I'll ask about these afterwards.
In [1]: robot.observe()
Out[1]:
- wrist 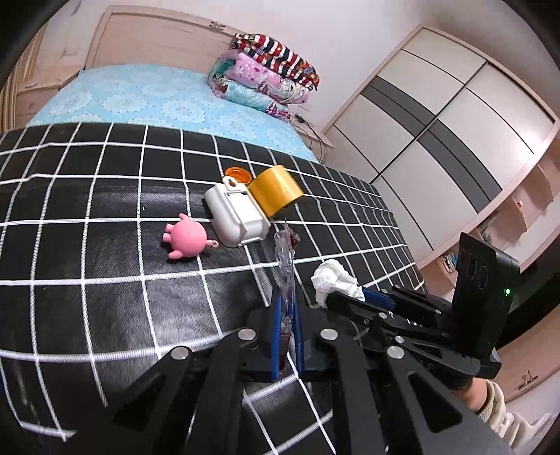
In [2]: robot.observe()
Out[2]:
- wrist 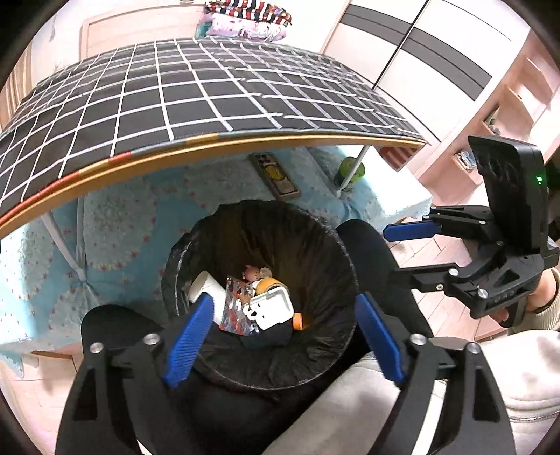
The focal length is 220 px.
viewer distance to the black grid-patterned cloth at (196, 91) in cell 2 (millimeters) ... 183
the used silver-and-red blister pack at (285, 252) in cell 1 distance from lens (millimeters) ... 124
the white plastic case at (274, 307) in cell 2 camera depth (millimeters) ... 342
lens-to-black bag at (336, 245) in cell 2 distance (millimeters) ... 296
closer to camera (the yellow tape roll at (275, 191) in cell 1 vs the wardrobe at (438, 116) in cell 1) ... yellow tape roll
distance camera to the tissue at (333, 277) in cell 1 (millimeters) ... 168
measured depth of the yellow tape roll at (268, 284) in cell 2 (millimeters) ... 372
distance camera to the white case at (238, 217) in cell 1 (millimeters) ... 185
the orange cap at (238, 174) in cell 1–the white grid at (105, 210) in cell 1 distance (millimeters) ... 149
